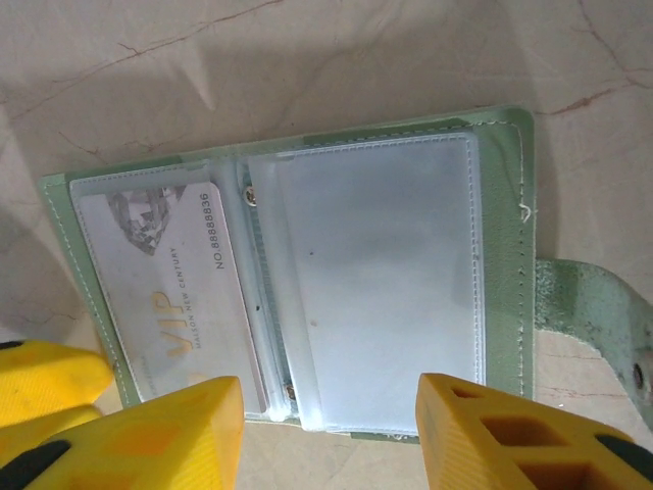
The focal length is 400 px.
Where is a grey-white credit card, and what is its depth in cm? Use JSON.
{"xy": [157, 240], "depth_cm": 13.3}
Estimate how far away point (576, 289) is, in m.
0.105
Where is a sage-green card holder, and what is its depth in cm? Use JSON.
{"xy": [330, 267], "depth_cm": 11.9}
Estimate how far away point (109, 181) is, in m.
0.131
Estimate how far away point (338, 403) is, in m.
0.133
